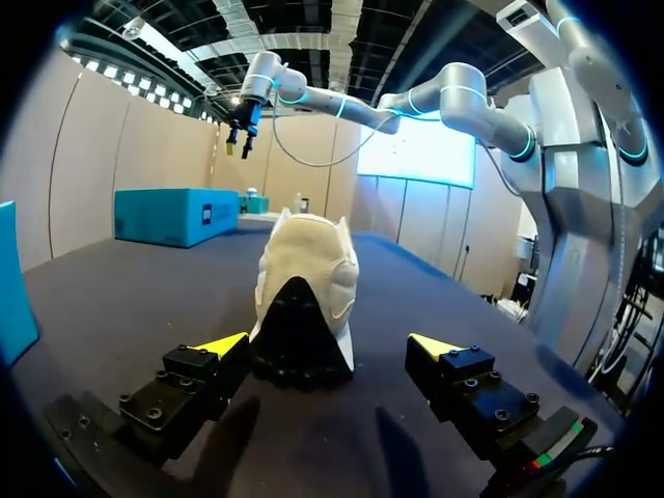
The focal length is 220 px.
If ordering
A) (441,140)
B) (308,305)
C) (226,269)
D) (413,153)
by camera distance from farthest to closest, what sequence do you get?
(413,153) > (441,140) > (226,269) > (308,305)

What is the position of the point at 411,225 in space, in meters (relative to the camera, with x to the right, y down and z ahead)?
(0.865, -0.303, 2.216)

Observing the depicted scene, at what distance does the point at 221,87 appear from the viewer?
379.0cm

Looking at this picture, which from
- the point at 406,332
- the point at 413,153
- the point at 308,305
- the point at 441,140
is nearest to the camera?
the point at 308,305

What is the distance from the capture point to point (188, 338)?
16.5 cm

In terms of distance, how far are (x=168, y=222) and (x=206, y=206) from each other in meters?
0.12

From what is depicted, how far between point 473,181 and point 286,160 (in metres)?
1.92

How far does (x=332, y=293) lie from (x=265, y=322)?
49 mm

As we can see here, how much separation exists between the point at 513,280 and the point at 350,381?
3.24 m

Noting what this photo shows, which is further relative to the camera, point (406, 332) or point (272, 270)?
point (406, 332)

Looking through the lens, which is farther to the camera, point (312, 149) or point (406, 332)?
point (312, 149)

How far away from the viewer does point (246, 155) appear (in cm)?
64.0

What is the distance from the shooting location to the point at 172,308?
205mm

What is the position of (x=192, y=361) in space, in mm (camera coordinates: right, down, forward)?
(-51, 40, 63)

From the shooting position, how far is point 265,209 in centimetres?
209.7

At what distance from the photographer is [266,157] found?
2.34m

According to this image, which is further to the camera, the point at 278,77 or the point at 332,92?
the point at 332,92

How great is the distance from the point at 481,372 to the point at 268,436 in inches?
4.76

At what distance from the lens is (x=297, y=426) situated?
107 millimetres

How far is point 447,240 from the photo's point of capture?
87.99 inches

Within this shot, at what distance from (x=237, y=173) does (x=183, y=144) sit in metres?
0.83

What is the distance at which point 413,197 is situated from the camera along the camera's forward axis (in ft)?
7.03

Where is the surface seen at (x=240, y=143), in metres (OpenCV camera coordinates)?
(-1.130, -1.388, 2.348)
